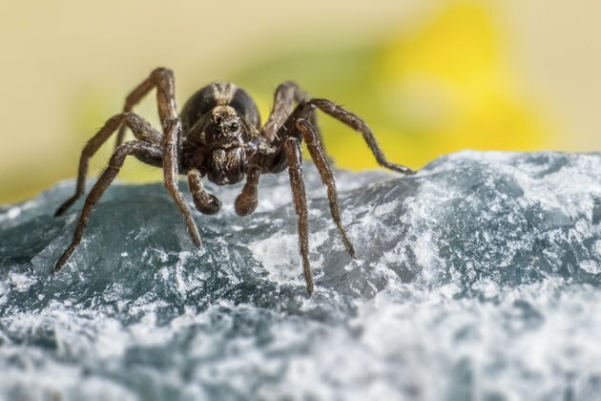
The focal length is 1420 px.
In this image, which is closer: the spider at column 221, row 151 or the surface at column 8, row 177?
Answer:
The spider at column 221, row 151
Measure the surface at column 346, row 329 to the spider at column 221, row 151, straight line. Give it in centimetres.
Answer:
Roughly 2.3 centimetres
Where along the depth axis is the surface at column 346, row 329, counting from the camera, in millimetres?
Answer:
Roughly 57 millimetres
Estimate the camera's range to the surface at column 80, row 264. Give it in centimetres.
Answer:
Roughly 6.5 centimetres
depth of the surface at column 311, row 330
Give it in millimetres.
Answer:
Roughly 57 millimetres
